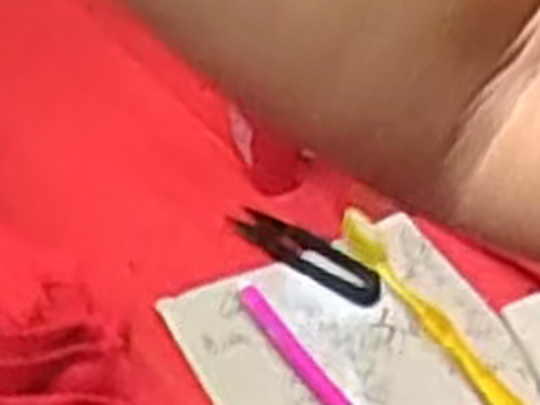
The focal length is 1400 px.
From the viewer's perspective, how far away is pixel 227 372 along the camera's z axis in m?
0.649

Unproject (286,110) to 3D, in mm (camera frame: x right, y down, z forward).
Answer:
(4, -22, 345)

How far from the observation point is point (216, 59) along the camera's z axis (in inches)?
13.39

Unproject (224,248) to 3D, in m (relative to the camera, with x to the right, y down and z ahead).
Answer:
(-0.024, 0.024, 0.728)

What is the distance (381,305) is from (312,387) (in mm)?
61

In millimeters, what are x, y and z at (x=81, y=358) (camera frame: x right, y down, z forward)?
(-78, 65, 576)

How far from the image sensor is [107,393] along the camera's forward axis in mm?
574

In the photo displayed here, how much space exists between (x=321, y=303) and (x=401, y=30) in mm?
374

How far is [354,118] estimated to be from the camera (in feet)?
1.118

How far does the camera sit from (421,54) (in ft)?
1.071

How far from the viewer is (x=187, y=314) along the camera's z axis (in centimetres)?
67.3

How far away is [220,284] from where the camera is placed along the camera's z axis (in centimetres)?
69.3

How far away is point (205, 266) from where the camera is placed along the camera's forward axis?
0.734 metres

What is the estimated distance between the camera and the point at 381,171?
0.353 m
